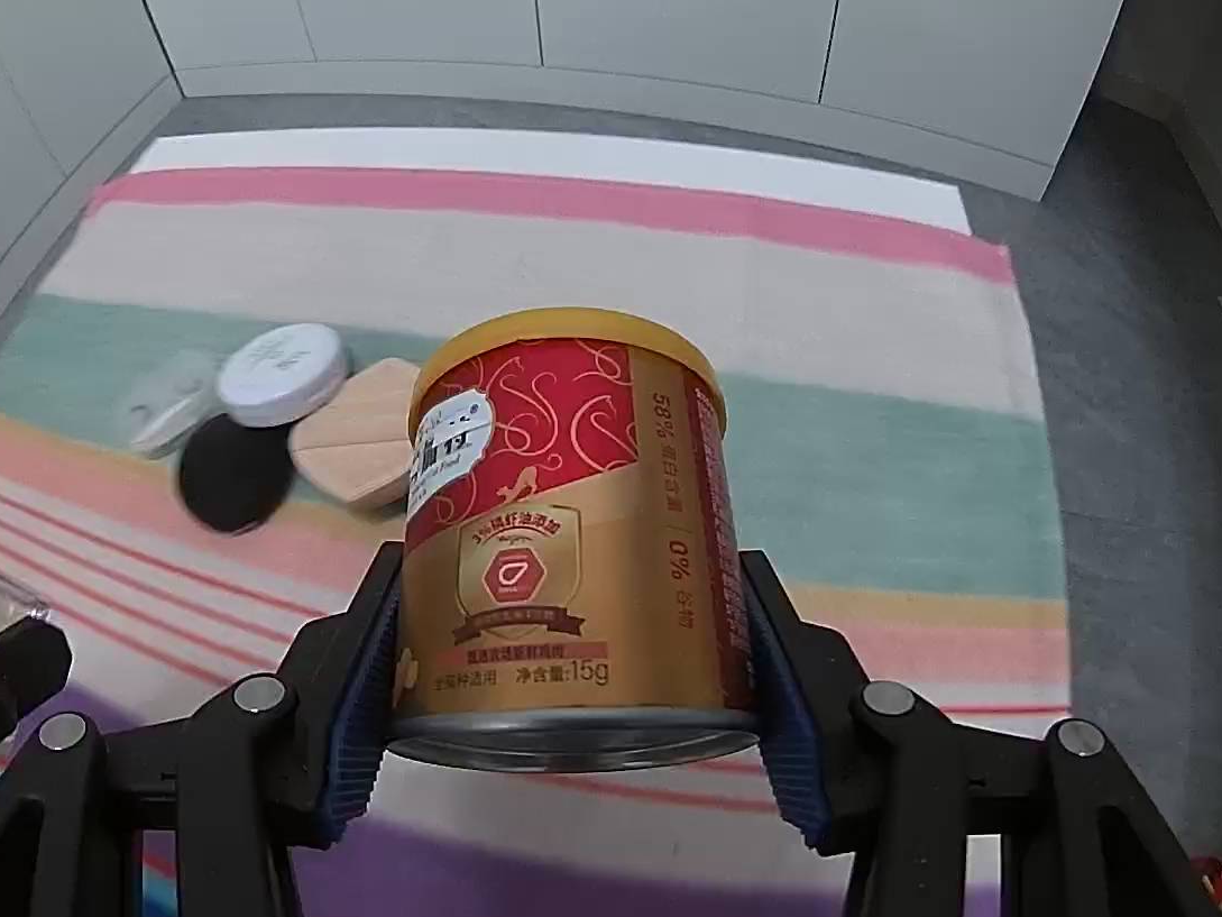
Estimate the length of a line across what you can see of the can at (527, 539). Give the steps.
Physical size ≈ 4.6 cm
Endpoints: (406, 539), (734, 539)
Size in pixels = 734 - 406 = 328 px
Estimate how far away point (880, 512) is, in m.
0.239
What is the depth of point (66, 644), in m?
0.117
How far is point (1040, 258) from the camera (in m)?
0.911
